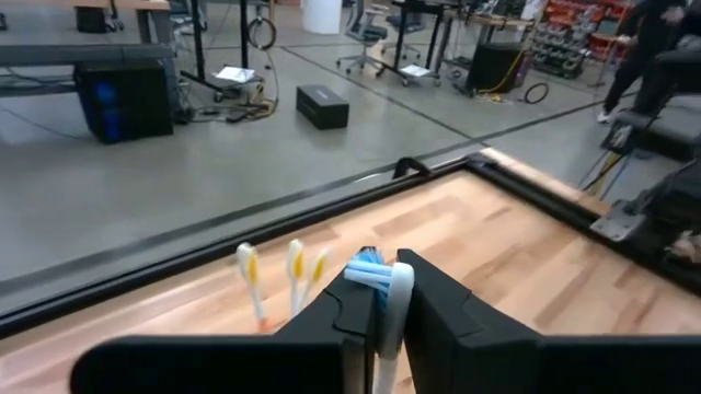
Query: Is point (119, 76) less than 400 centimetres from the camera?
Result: Yes
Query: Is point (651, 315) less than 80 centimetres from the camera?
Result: Yes
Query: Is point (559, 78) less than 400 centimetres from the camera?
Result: No
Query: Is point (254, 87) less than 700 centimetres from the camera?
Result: Yes
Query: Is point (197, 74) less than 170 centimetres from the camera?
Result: No
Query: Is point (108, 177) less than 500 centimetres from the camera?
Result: Yes
